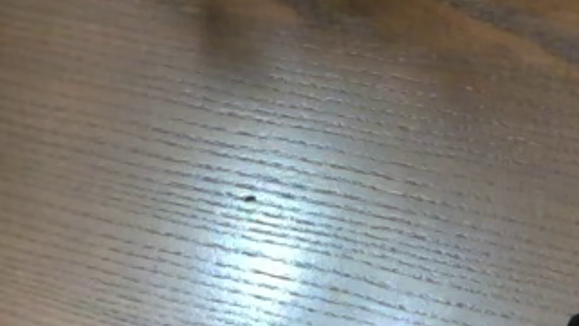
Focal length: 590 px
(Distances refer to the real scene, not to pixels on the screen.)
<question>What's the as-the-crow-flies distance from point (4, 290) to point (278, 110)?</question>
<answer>4.6 in.</answer>
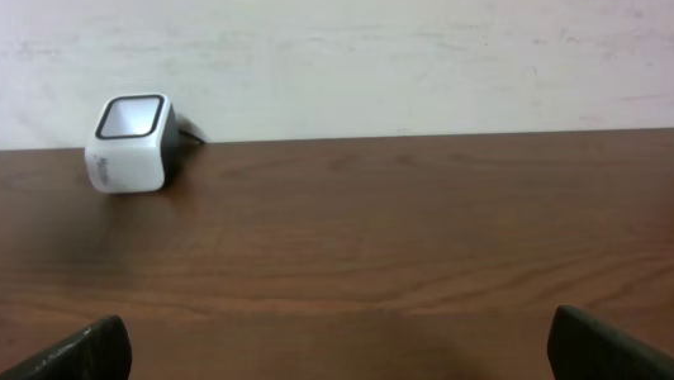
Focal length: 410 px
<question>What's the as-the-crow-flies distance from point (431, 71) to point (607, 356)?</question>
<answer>21.0 in.</answer>
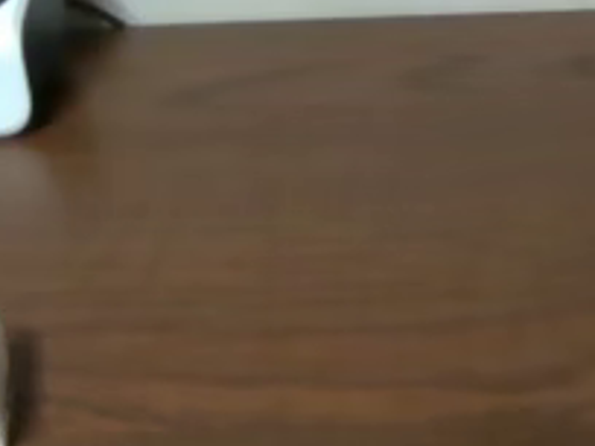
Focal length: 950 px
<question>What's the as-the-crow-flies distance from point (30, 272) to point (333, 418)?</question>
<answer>6.3 in.</answer>
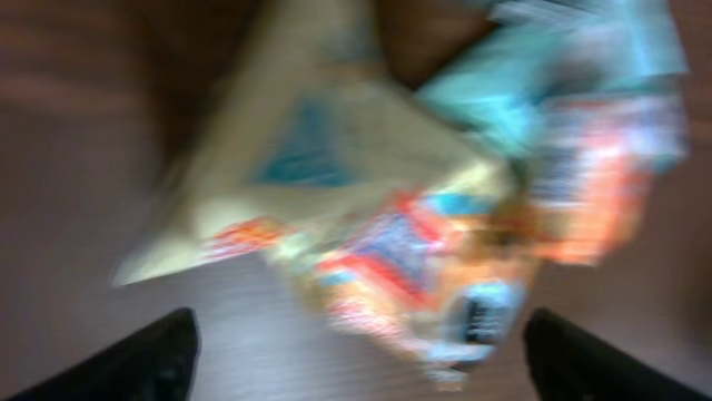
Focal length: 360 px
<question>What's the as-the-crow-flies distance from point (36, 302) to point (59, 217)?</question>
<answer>1.5 in.</answer>
